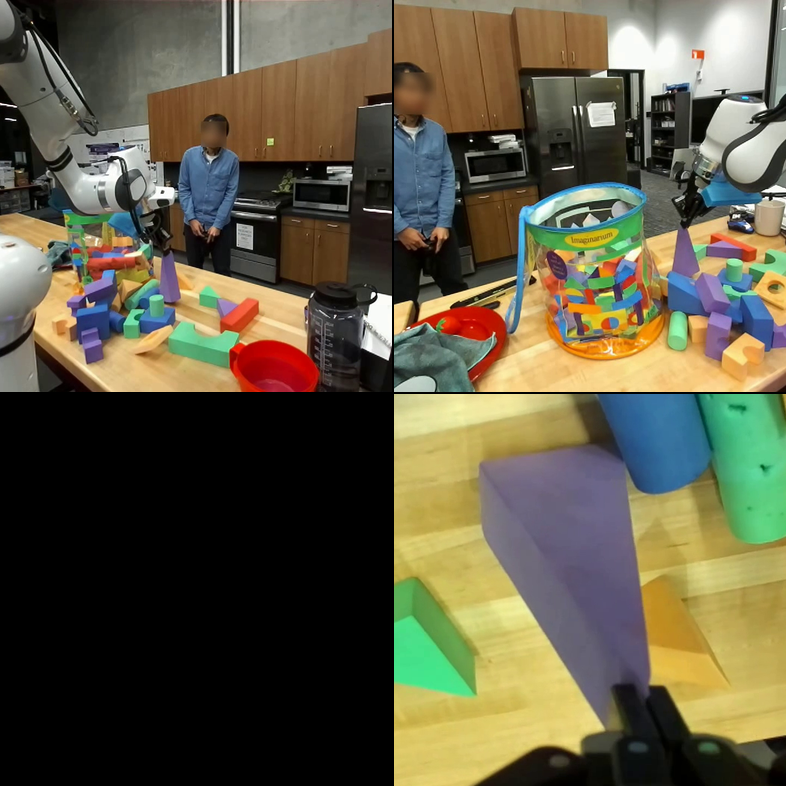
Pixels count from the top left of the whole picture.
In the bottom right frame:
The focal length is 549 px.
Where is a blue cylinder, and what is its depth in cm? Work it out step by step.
Position in the image: (658, 442)
Endpoints: (618, 447), (703, 423)
Span in pixels = sqrt((703 - 618)**2 + (447 - 423)**2) = 88 px
Real span ~ 3.8 cm
Depth = focal length * real span / span in pixels = 549 * 3.8 / 88 = 23.7 cm
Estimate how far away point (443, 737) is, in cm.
41.7
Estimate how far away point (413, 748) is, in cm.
42.1
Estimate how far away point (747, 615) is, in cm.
36.5
